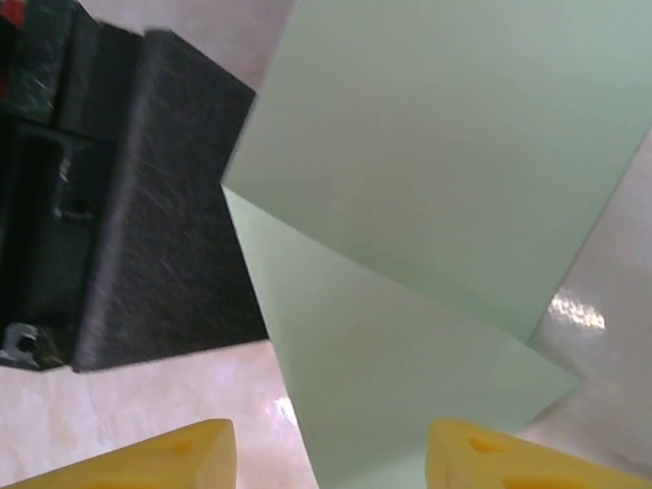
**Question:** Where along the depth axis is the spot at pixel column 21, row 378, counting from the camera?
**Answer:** 246 mm

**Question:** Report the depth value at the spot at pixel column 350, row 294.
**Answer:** 91 mm

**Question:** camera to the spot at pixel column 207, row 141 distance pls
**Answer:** 88 mm

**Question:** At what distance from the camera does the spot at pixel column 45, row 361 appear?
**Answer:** 90 mm

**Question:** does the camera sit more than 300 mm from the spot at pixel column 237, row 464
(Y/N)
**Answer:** N

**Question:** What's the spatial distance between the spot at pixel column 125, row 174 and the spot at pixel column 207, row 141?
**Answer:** 15 mm

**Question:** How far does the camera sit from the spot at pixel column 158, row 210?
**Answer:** 85 mm

